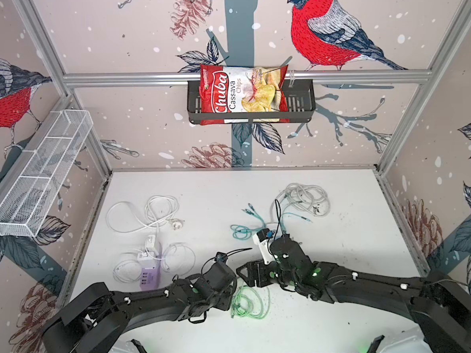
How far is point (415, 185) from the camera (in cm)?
111.1
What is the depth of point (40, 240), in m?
0.87
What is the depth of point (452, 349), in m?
0.43
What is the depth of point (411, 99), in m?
1.04
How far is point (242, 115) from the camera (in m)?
0.92
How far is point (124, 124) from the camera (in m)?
1.12
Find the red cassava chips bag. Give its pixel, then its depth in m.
(230, 88), 0.908 m
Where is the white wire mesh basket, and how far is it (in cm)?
(24, 204), 72.6 cm
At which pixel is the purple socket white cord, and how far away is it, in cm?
(161, 210), 110.3 cm
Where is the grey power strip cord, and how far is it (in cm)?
(313, 199), 113.2 cm
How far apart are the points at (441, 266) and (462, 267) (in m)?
0.10
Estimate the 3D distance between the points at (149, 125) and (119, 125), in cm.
11.7
